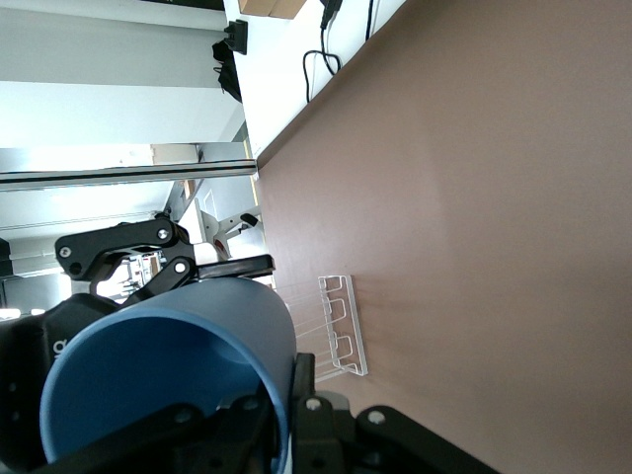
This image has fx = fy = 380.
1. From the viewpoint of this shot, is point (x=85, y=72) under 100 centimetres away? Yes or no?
no
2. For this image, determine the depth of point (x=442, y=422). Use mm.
Looks like 657 millimetres.
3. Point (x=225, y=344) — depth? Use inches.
Roughly 8.5 inches from the viewpoint.
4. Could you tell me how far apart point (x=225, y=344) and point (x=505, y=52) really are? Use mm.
Around 479 millimetres, point to point.
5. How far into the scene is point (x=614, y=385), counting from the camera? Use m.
Maybe 0.413 metres.
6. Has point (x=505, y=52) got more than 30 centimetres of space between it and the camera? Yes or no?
yes
